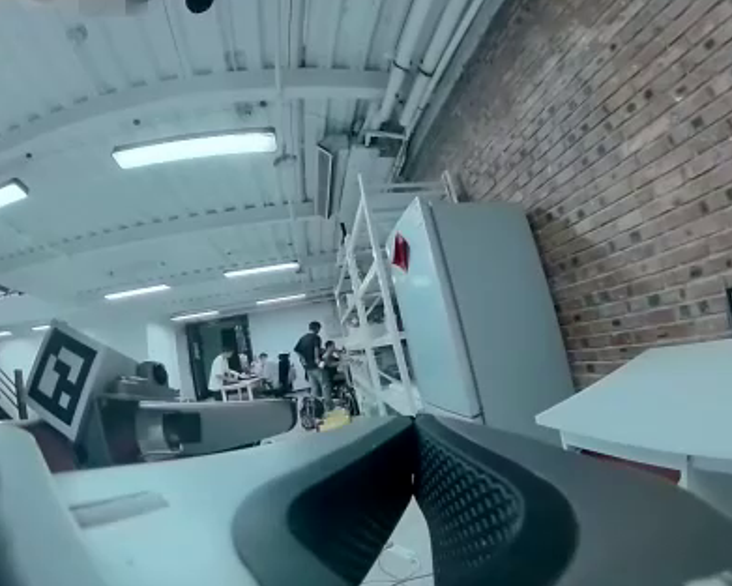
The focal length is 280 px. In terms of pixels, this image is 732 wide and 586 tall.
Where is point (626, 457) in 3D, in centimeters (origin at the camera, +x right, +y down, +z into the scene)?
(51.1, 34.9, 38.0)

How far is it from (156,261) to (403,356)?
4.39 meters

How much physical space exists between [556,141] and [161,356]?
20.300 ft

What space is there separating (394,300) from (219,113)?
2015 millimetres

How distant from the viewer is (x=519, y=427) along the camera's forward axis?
0.93 meters

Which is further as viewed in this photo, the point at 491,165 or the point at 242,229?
the point at 242,229

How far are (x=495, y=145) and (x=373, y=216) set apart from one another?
0.83 metres

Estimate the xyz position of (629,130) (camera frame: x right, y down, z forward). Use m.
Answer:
(0.879, -0.565, 0.619)

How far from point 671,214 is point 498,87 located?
110.2 cm

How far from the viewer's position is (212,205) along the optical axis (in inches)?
125.09

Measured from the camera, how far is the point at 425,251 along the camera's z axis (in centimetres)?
104.9

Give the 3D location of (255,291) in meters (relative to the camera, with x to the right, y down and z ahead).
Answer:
(-1.830, -0.025, 4.632)

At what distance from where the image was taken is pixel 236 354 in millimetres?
4884

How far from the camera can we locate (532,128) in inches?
41.51

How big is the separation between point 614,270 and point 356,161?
2.17m

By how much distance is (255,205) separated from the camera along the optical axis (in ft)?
11.14

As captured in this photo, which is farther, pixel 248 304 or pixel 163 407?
pixel 248 304

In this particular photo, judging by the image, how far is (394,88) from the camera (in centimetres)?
153.3

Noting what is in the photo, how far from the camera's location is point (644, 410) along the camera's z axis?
1.251ft

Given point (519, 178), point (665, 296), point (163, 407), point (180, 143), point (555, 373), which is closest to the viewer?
point (163, 407)

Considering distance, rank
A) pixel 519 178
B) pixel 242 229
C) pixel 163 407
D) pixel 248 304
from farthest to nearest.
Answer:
pixel 248 304 > pixel 242 229 > pixel 519 178 > pixel 163 407

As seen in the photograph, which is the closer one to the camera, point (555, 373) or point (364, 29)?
point (555, 373)

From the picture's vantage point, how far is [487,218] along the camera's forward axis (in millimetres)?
1099
